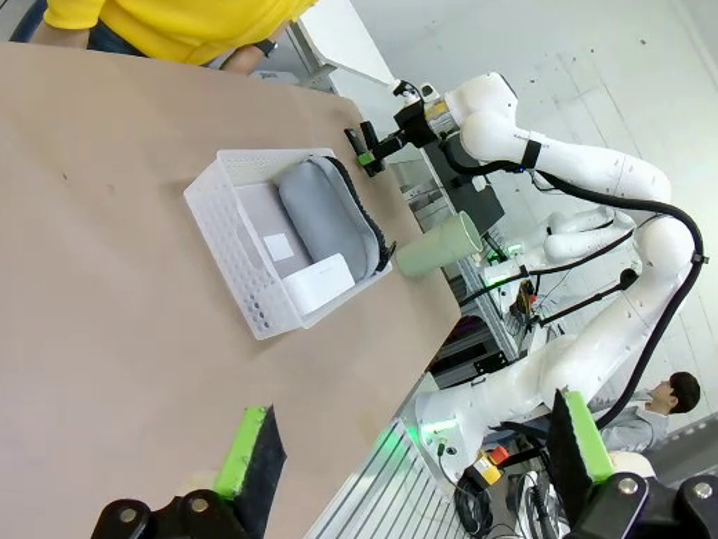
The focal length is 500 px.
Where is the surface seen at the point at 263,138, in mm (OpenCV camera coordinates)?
(-151, -203, 756)

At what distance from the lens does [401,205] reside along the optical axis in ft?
3.761

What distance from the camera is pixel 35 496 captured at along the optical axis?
28.0 cm

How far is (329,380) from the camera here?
642 mm

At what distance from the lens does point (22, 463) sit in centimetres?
28.4

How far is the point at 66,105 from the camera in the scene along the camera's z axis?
445 millimetres

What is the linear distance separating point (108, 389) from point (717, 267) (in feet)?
10.180

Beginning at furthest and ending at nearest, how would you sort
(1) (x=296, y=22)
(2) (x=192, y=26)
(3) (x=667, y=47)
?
(3) (x=667, y=47) > (1) (x=296, y=22) > (2) (x=192, y=26)

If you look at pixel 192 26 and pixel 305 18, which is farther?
pixel 305 18

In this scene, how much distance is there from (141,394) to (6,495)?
159 millimetres

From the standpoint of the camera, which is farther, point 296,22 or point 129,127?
point 296,22

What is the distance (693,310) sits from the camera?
8.371 ft

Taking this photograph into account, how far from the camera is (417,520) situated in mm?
903

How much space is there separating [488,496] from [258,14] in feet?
3.799

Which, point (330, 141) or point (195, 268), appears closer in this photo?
point (195, 268)

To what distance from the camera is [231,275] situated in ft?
1.812

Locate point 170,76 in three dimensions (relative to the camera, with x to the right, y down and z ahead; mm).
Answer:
(-259, -261, 618)

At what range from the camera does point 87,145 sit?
0.455m

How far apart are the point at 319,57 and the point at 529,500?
124.0 cm

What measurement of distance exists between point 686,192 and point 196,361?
113.07 inches

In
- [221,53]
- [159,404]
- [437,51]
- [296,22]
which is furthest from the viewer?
[437,51]

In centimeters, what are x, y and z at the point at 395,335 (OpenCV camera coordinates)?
(6.2, 11.2, 84.9)

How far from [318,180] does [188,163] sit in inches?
7.50
